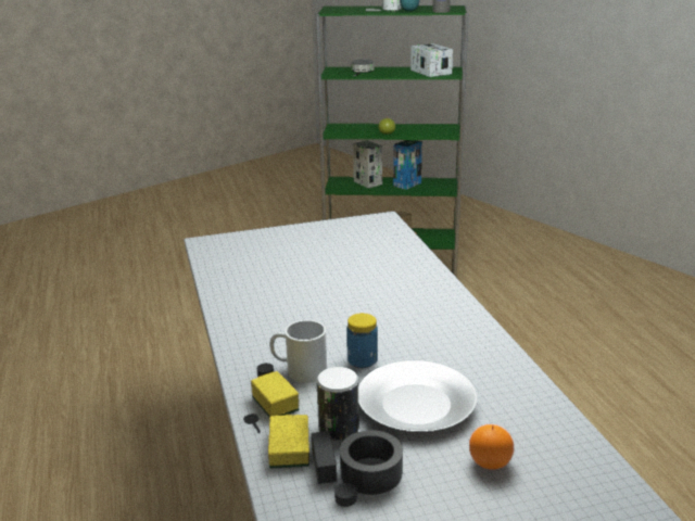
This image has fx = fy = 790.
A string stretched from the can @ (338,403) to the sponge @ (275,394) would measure 0.5 feet.
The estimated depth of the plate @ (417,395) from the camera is 4.9 feet.
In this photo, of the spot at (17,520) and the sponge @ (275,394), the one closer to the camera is the sponge @ (275,394).
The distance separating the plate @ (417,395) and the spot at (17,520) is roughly 4.2 feet.
